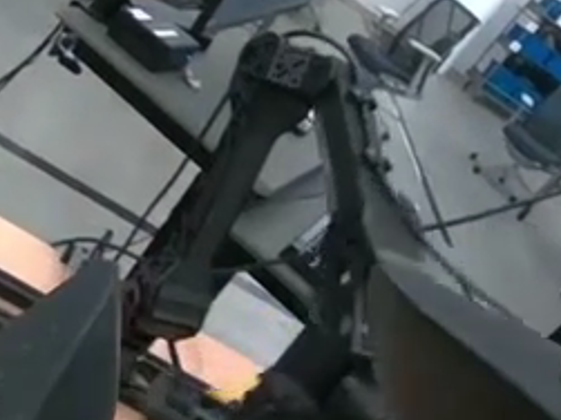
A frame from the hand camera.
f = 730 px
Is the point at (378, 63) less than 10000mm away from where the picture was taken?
Yes.
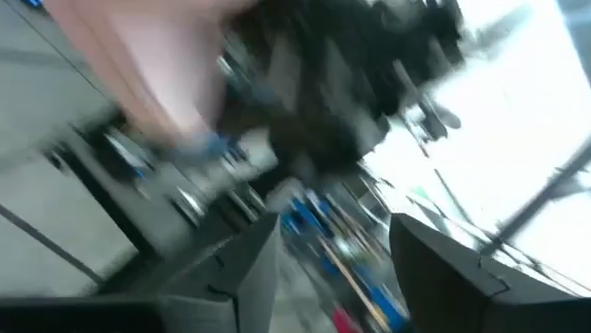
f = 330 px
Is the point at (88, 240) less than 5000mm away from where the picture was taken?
Yes.
